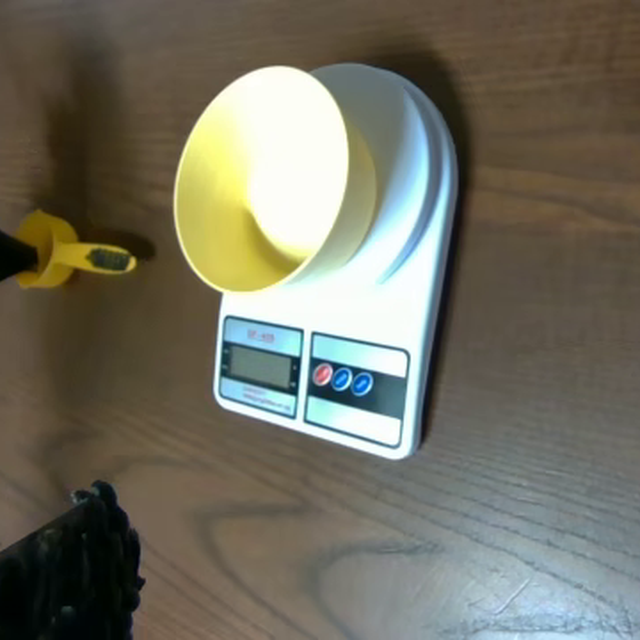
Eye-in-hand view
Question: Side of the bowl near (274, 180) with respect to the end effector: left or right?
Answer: left

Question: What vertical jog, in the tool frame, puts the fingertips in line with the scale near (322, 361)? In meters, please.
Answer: down: 0.09

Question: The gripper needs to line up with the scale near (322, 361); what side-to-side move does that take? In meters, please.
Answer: left: 0.05

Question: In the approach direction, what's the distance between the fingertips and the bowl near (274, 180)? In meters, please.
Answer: 0.27

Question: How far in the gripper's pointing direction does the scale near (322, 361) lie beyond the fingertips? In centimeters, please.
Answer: 23

